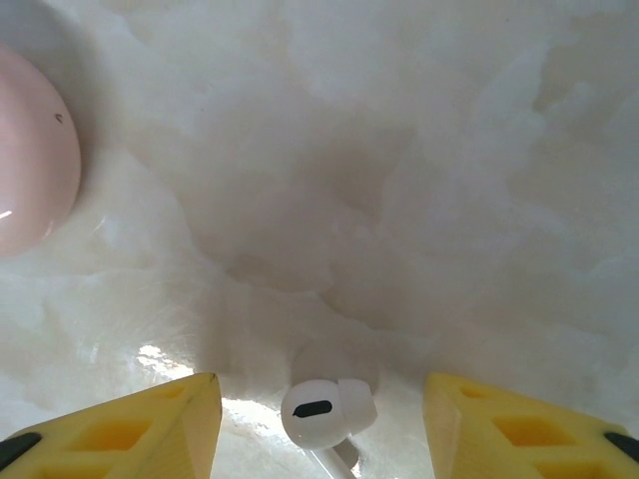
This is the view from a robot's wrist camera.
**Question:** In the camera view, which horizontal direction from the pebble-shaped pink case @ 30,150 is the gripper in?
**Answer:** Right

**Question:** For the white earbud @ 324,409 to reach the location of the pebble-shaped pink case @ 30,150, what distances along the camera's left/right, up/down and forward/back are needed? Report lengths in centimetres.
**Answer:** Left by 6.0cm, up by 5.6cm and back by 0.9cm

